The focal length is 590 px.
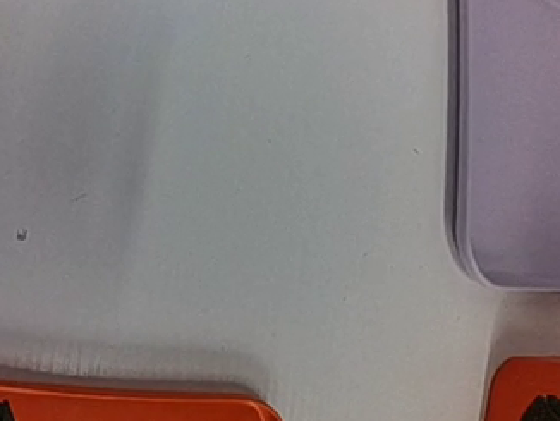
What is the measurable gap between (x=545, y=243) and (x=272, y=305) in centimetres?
20.7

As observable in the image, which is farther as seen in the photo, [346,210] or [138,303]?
[346,210]

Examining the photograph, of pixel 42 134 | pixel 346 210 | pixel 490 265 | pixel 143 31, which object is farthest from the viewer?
pixel 490 265

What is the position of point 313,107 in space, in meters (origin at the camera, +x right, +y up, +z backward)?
(0.016, 0.049, -0.273)

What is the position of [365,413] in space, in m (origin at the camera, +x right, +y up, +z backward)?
(0.042, -0.102, -0.280)

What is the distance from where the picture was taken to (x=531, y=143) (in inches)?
14.11

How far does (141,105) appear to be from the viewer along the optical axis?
230 mm

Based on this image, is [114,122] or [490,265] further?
[490,265]

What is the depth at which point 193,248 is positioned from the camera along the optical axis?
238 millimetres

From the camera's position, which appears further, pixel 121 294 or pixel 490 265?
pixel 490 265

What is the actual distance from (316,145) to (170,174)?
0.074 metres

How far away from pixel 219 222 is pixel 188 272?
25 millimetres

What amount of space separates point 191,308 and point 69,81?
103mm

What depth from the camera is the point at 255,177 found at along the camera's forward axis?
0.255 m

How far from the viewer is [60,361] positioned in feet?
0.682

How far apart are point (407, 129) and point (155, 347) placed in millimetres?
171

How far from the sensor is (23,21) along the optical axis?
8.05 inches

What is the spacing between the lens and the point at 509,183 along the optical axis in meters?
0.343

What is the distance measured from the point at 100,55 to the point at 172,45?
0.032 metres

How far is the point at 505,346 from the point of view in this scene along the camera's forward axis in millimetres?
338

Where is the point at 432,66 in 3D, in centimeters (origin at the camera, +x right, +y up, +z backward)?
(8.7, 8.0, -31.7)

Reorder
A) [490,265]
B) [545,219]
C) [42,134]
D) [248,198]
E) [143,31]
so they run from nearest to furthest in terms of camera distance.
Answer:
[42,134], [143,31], [248,198], [490,265], [545,219]

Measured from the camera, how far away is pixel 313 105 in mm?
273
